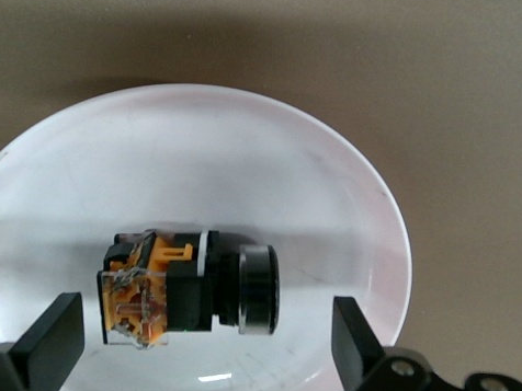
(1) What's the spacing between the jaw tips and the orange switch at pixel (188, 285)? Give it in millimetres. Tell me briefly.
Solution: Close to 18mm.
